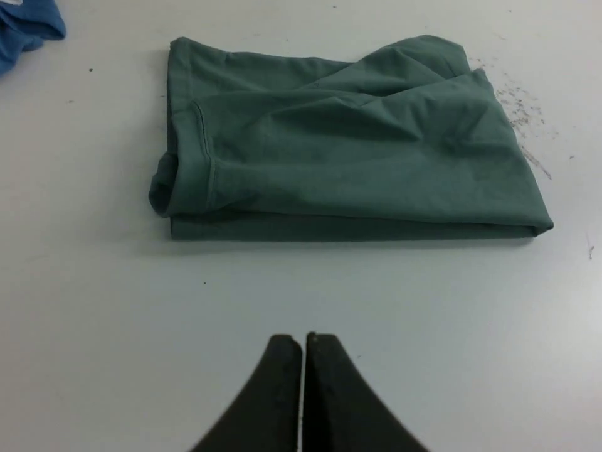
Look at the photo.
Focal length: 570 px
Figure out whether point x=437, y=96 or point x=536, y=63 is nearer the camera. point x=437, y=96
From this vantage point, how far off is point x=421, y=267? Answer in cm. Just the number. 46.3
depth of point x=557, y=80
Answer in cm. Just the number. 67.4
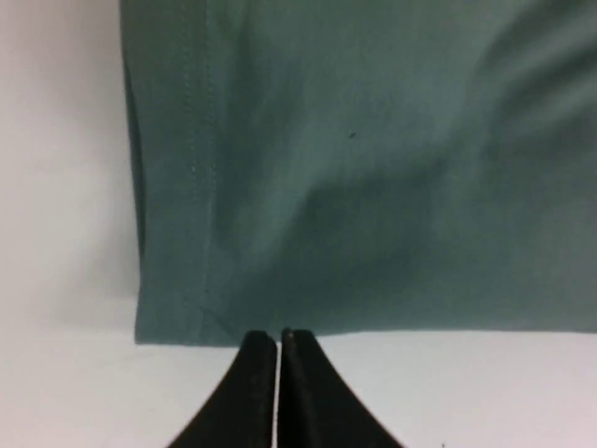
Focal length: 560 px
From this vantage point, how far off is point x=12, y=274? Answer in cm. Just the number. 18.4
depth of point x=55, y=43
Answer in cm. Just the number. 16.2
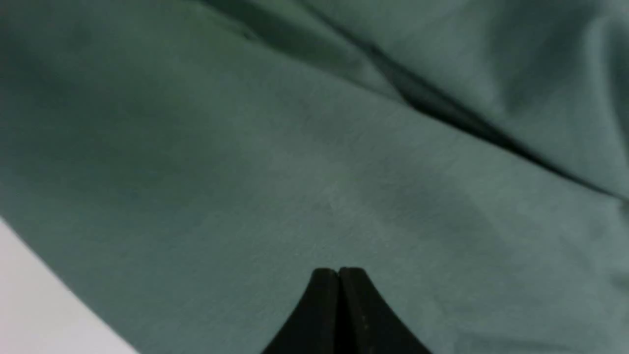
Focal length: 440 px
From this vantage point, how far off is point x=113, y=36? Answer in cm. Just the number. 17.8
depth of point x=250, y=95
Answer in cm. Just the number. 17.7
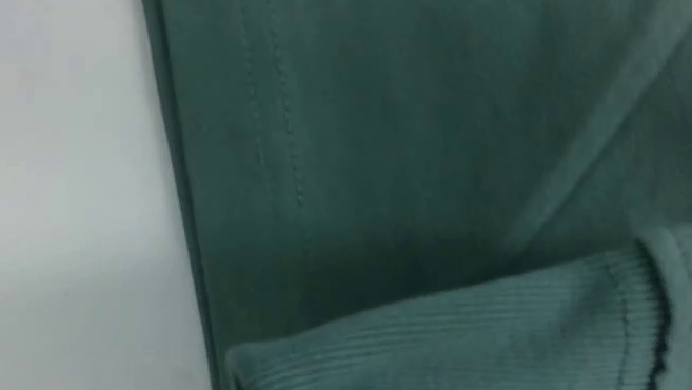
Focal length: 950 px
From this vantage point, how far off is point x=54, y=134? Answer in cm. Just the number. 18.6
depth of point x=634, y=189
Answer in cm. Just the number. 18.0
